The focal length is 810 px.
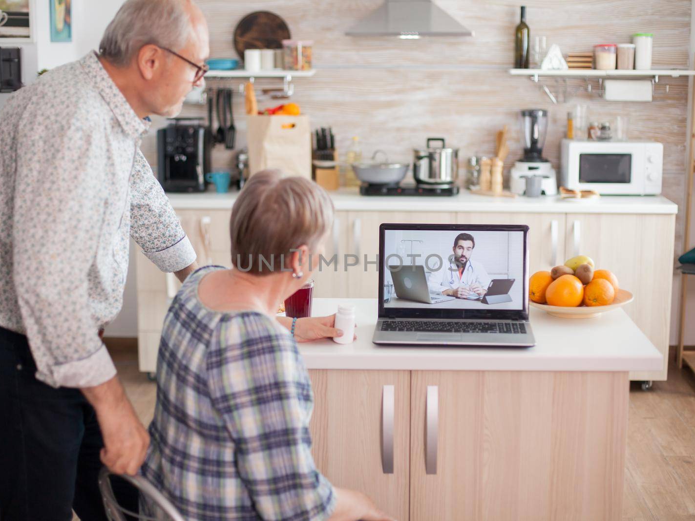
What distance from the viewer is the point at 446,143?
4.23m

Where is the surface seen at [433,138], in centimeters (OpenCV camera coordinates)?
(44, -62, 409)

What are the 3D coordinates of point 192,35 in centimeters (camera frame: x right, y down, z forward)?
(-29, -42, 151)

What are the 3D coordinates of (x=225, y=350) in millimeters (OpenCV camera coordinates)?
(-198, 146, 1313)

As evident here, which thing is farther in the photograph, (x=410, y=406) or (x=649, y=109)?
(x=649, y=109)

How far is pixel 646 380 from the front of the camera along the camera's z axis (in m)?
3.77

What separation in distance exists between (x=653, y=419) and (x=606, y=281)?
1.61m

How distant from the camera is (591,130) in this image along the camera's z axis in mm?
4007

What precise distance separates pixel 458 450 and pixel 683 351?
2.70 metres

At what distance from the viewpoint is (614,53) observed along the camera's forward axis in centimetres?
391

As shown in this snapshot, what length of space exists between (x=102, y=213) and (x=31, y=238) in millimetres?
133

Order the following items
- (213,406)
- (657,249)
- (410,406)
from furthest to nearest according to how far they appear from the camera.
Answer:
(657,249) → (410,406) → (213,406)

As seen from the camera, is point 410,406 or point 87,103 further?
point 410,406

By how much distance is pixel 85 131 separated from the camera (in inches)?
55.1

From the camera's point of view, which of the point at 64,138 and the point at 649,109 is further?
the point at 649,109

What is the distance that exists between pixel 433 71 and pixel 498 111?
1.28 feet

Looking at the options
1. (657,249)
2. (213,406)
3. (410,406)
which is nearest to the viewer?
(213,406)

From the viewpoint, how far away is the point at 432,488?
6.33 feet

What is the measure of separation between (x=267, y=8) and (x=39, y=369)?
3092mm

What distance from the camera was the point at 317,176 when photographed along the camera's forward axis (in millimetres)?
4059

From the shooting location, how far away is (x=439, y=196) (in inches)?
152

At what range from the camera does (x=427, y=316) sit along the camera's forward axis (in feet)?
6.73

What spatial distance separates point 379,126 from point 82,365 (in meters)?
3.03
